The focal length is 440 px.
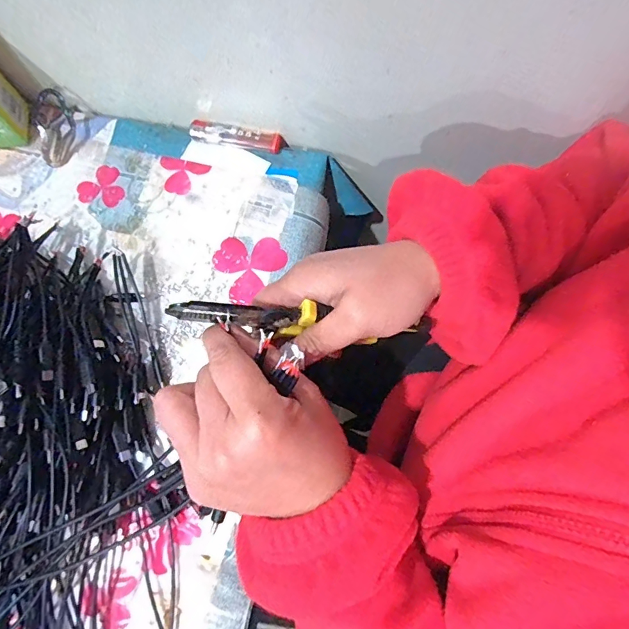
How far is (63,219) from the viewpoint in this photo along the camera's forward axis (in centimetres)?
39.4

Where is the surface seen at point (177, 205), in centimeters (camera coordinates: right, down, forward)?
(-12.4, -9.9, 39.7)

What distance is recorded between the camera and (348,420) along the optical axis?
0.50m

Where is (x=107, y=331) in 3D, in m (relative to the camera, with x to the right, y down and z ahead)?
(-0.164, 0.013, 0.346)

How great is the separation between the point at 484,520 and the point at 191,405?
0.17 meters

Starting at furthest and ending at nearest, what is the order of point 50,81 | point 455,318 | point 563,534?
point 50,81, point 455,318, point 563,534

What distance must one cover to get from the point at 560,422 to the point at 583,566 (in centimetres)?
6.8

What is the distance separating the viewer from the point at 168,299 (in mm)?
377

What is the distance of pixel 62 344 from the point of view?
32.4cm

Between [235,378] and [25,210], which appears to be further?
[25,210]

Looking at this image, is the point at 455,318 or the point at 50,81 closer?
the point at 455,318

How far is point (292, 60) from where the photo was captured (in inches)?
13.02

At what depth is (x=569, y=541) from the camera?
0.19m

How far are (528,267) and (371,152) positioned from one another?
20.0 cm

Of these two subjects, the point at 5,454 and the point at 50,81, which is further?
the point at 50,81

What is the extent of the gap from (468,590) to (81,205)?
0.42m

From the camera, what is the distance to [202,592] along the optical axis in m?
0.33

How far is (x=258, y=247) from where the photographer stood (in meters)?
0.39

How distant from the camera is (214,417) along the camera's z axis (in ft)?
0.71

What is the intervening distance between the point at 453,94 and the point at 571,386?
230mm

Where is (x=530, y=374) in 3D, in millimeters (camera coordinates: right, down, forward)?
(124, 34, 252)

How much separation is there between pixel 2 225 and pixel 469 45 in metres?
0.39

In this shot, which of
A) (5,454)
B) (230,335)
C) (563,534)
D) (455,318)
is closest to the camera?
(563,534)
